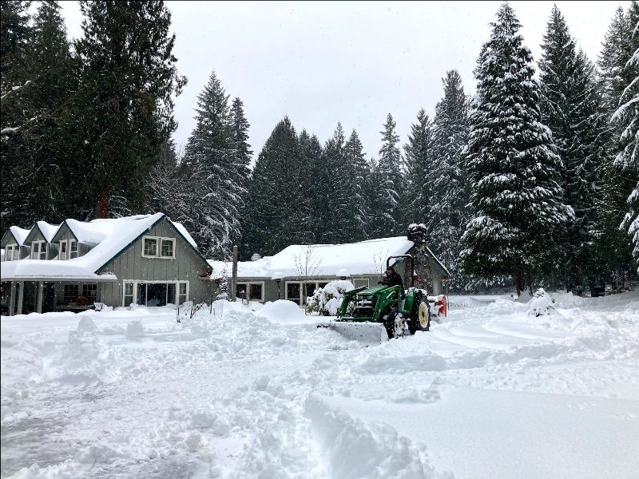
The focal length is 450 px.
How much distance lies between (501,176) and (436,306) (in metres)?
12.2

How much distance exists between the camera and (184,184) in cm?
4047

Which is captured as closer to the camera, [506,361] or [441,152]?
[506,361]

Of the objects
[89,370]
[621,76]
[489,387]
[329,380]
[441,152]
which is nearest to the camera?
[489,387]

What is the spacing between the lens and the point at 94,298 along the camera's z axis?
24.3 meters

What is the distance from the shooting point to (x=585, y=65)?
4466 cm

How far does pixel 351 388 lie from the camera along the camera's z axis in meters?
6.11

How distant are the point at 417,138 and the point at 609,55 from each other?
66.6 ft

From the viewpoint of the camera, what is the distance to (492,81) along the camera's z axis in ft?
89.7

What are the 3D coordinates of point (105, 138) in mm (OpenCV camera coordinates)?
(-14057, -6623, 29250)

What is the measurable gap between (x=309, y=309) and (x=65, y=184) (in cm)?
2126

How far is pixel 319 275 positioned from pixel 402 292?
1733cm

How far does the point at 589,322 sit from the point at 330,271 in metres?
18.0

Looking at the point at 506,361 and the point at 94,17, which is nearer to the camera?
the point at 506,361

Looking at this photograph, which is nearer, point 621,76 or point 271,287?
point 621,76

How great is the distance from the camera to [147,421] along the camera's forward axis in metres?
5.48

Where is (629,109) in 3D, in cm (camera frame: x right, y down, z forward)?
(1493, -626, 2153)

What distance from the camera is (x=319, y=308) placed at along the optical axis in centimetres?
2150

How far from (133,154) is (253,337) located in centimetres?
2149

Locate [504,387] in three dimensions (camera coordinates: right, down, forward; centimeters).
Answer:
(236, 189, 568)

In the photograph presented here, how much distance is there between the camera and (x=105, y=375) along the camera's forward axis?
319 inches

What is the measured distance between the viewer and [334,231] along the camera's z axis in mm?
50500

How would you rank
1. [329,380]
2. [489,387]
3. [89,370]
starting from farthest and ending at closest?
[89,370] → [329,380] → [489,387]
